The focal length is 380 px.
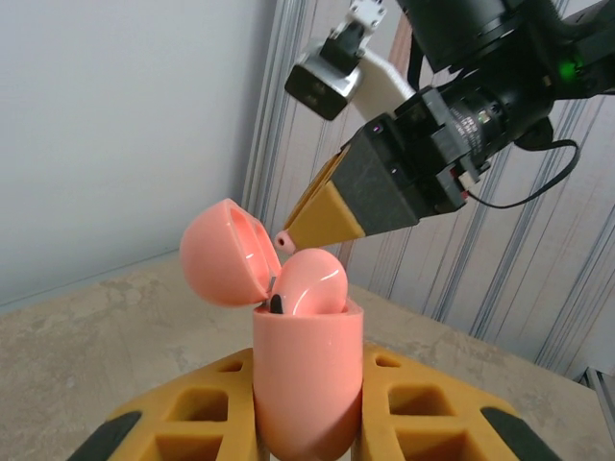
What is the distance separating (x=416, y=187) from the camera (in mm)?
215

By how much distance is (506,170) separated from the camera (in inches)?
25.34

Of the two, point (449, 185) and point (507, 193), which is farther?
point (507, 193)

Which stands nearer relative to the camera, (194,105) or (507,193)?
(507,193)

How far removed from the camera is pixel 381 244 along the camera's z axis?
77.7cm

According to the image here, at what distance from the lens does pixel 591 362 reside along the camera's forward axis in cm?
63.2

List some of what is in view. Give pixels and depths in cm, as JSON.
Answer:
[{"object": "pink charging case", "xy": [307, 394], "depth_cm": 6.2}]

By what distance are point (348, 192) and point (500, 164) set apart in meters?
0.555

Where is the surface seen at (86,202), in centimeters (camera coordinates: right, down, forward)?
(-35.7, -4.3, 61.2)

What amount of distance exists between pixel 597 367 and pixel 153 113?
88.2cm

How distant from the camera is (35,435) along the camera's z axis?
0.328 m

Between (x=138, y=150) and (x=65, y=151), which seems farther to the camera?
(x=138, y=150)

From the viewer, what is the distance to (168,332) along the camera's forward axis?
493mm

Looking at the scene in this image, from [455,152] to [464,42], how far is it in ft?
0.289

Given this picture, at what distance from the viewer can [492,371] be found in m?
0.567

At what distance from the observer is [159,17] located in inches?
23.61

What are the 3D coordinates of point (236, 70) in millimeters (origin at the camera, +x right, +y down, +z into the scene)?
(-142, -336, 795)

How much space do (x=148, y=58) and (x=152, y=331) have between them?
43.7 cm
